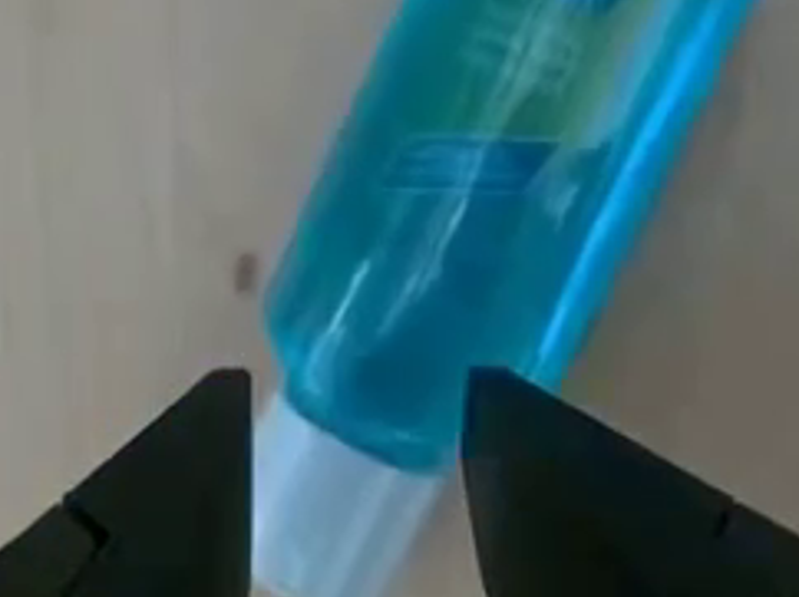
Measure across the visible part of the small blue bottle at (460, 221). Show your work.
Real span ≈ 3.4 cm
Endpoints: (326, 157), (609, 293)
Span in pixels = √((609 - 326)² + (293 - 157)²) = 314 px
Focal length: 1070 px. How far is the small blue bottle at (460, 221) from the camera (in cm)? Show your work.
Distance = focal length × real span / span in pixels = 1070 × 3.4 / 314 = 11.6 cm
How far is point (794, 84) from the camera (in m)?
0.12
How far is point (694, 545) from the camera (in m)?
0.07
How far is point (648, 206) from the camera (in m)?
0.12
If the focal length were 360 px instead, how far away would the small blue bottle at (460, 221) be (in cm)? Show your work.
Distance = focal length × real span / span in pixels = 360 × 3.4 / 314 = 3.9 cm
